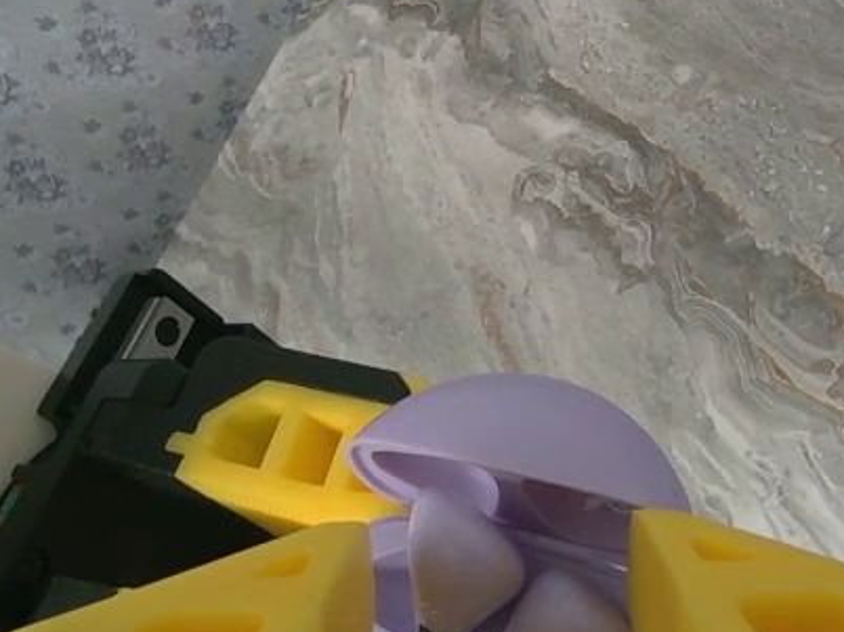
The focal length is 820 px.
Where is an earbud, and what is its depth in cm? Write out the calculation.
Pixel: (467, 567)
Edge pixels: (411, 587), (524, 577)
Span in the image = √((524 - 411)² + (587 - 577)²) = 113 px
Physical span ≈ 1.4 cm
Distance = focal length × physical span / span in the image = 820 × 1.4 / 113 = 10.2 cm
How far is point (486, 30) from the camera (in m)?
0.518
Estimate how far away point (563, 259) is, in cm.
42.8
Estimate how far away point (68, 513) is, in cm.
14.7
